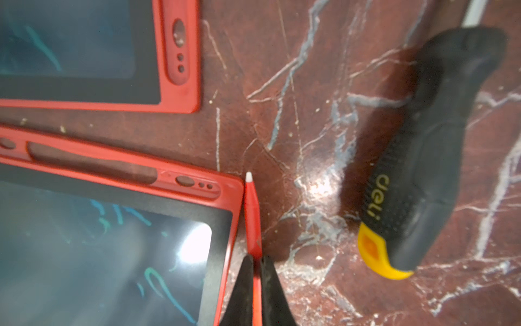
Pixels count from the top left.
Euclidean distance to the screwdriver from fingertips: 7.6 centimeters
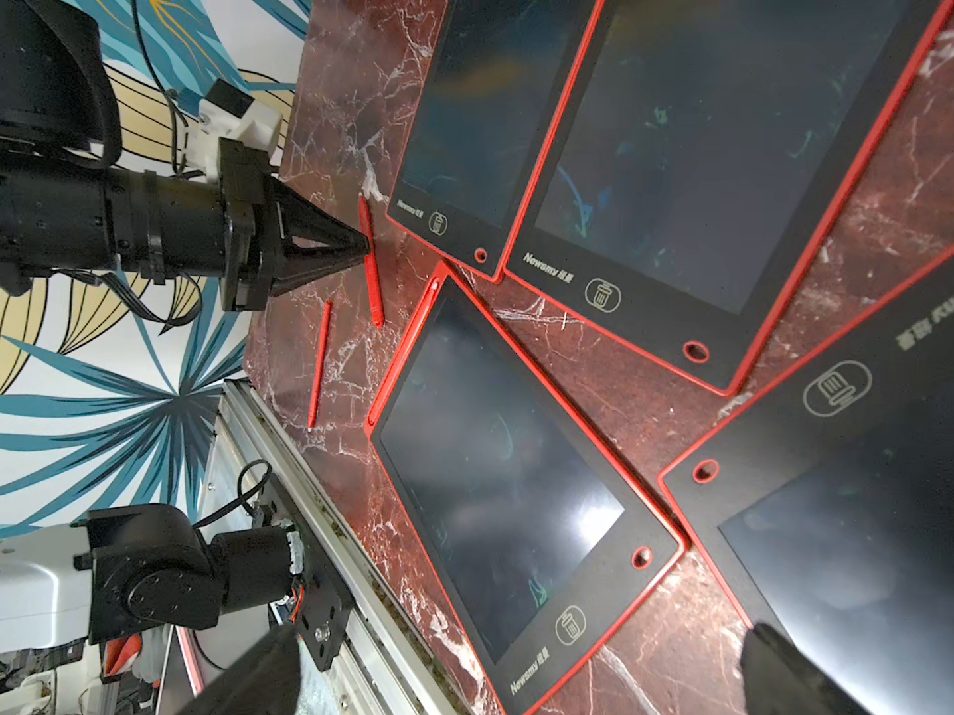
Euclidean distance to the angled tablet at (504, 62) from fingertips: 29.3 centimeters
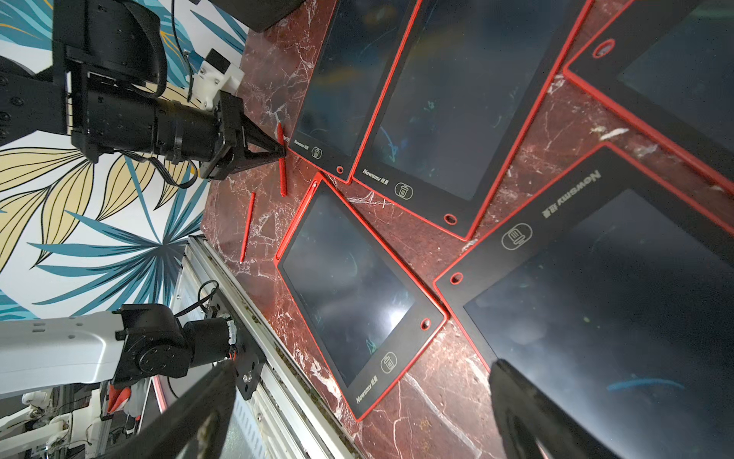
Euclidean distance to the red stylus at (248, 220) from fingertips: 39.8 centimeters
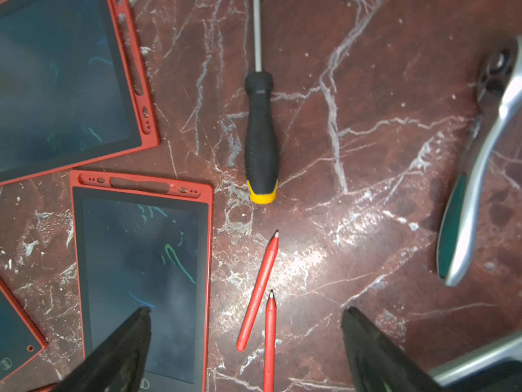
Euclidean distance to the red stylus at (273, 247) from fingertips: 9.7 centimeters
